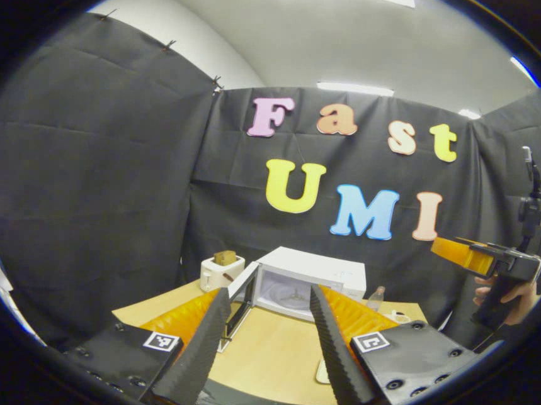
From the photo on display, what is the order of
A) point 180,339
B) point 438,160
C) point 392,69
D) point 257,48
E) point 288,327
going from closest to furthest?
point 180,339 → point 288,327 → point 438,160 → point 392,69 → point 257,48

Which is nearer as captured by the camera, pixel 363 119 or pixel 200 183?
pixel 363 119

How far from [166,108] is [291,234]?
1.187 metres

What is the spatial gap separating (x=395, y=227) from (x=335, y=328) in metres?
1.173

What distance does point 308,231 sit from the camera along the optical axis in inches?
45.63

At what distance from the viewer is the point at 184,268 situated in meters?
1.305

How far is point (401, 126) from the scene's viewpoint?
1020 mm

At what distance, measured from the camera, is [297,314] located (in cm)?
70.6

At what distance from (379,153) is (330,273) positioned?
85.9 cm

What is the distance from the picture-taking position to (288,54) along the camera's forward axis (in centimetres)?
214.7

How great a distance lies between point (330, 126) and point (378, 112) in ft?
1.189

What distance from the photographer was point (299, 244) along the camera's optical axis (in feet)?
3.831

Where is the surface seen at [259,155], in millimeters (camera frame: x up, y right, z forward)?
(347, -69, 1261)

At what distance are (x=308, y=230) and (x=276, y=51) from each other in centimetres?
284.1

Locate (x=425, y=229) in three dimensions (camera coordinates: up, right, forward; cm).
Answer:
(-19.5, 94.2, 94.9)

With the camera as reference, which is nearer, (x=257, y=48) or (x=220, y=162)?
(x=220, y=162)

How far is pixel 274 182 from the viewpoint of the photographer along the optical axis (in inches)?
47.72

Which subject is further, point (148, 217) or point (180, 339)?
point (148, 217)

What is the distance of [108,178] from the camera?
75.5cm

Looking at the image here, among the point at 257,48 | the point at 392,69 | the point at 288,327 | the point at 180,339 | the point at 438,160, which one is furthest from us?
the point at 257,48

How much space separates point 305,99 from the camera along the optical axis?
1233 mm

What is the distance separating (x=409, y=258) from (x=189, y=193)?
149.5 centimetres

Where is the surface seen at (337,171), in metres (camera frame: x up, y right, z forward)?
(0.204, 0.395, 1.132)
